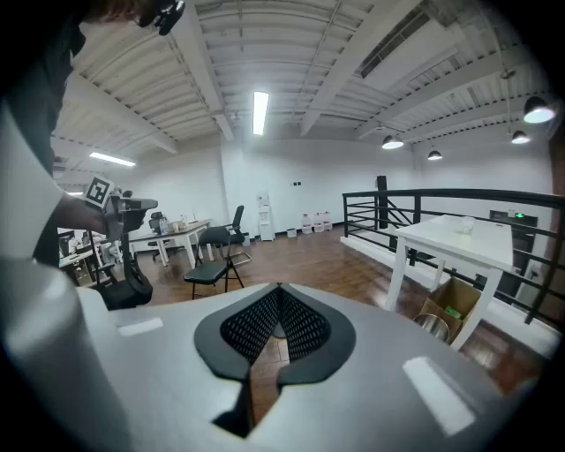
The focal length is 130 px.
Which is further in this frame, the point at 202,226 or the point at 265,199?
the point at 265,199

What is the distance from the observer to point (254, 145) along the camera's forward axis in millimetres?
2971

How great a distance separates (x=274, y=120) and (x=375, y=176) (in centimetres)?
338.1

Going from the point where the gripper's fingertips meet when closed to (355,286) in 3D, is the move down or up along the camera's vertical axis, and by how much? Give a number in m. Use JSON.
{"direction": "down", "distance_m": 0.590}

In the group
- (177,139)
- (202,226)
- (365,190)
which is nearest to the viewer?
(202,226)

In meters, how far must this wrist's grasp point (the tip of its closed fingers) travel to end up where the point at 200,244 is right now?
1.49

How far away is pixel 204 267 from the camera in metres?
1.17

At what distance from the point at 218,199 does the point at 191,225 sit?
1200mm

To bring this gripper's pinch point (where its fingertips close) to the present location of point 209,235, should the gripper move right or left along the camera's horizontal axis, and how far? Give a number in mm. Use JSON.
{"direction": "left", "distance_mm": 752}

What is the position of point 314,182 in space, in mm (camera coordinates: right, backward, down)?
(870, -3355, -1048)

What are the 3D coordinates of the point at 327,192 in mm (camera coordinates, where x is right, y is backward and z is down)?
(1259, -3452, -794)

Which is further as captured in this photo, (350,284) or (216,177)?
(216,177)

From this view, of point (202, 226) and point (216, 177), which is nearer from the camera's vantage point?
point (202, 226)

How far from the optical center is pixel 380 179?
2320 millimetres

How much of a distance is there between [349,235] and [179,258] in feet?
11.60

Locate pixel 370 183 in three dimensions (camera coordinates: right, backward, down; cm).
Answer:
(274.0, -356.9, -120.2)

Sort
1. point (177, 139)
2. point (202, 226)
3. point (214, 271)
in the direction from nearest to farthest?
point (214, 271)
point (202, 226)
point (177, 139)

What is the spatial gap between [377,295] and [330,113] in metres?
3.52

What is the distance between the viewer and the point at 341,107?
7.207 ft

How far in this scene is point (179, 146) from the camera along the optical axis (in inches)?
103.22

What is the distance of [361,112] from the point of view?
229.6 cm

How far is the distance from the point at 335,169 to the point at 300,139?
1.27 metres

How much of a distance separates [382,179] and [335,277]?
7.629 ft

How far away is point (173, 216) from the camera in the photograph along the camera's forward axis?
9.394ft

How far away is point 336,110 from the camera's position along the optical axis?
2333mm

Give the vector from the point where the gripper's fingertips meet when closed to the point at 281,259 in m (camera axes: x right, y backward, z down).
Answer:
(-0.001, -1.933, 0.531)

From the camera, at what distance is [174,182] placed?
2745 millimetres
